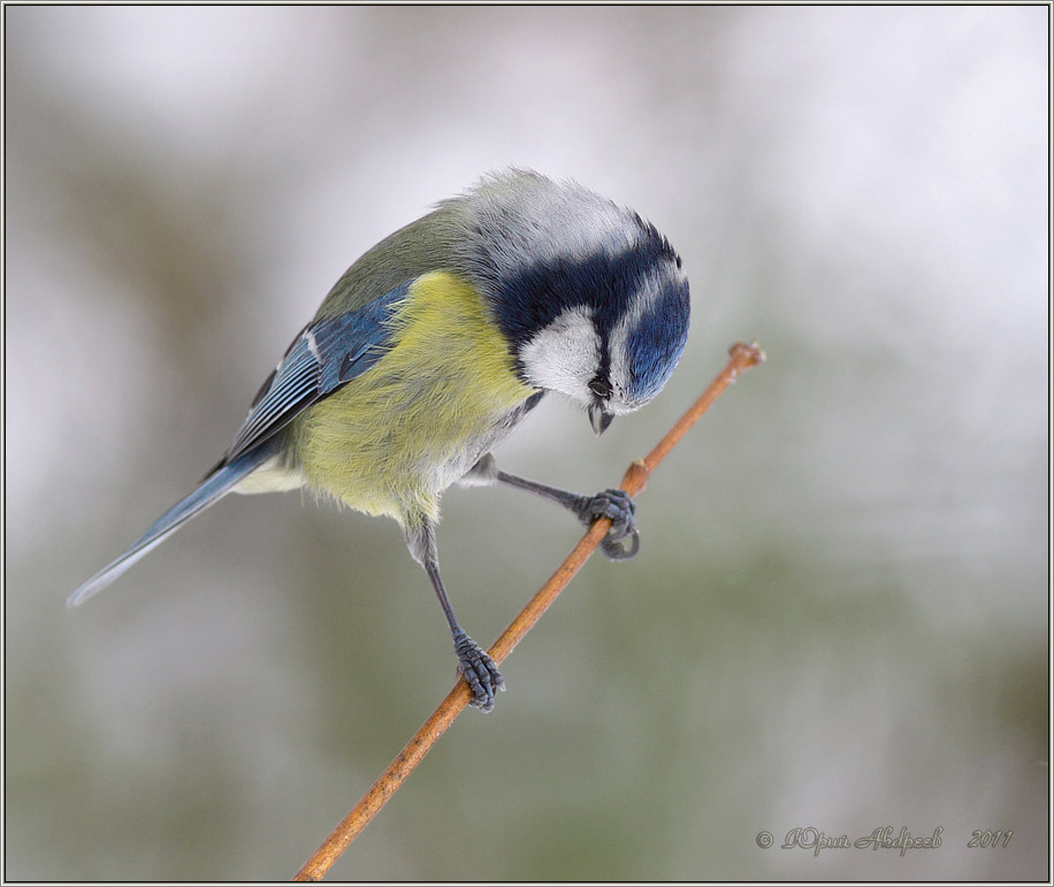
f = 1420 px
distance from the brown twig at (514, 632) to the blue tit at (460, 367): 4.5 cm
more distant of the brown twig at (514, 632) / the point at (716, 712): the point at (716, 712)
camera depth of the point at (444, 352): 21.8 cm
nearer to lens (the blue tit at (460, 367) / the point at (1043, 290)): the blue tit at (460, 367)
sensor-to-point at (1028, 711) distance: 27.9 cm
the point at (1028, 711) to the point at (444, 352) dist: 14.4 cm
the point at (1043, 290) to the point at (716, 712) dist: 10.9 cm
